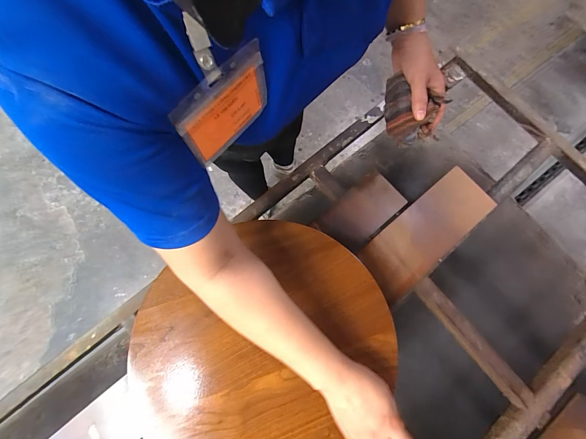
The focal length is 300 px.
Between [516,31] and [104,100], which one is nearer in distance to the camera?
[104,100]

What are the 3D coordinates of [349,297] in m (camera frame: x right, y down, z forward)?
(0.091, 0.127, 0.487)

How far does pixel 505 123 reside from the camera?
60.15 inches

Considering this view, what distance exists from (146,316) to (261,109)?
14.45 inches

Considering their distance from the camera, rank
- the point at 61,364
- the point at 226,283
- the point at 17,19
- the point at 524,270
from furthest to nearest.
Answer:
the point at 524,270 → the point at 61,364 → the point at 226,283 → the point at 17,19

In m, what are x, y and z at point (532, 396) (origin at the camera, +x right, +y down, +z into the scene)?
(0.456, 0.338, 0.572)

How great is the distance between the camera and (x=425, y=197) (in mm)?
646

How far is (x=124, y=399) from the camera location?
1.746 ft

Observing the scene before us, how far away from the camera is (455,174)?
0.66 m

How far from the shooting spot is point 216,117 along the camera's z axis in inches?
10.65

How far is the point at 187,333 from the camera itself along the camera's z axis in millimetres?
468

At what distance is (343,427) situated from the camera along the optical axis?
416mm

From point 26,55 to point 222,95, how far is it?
127 mm

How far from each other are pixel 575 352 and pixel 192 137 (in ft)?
2.62

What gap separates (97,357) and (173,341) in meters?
0.52

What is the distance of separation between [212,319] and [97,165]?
0.32 metres

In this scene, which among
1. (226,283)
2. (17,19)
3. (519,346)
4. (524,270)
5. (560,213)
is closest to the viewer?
(17,19)

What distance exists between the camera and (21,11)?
160 mm

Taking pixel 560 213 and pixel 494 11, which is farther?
pixel 494 11

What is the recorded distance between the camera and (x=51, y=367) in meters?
0.56

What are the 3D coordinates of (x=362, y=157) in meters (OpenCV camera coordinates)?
(0.238, -0.210, 1.022)

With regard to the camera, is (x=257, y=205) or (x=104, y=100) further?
(x=257, y=205)

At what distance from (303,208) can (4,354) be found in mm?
1349
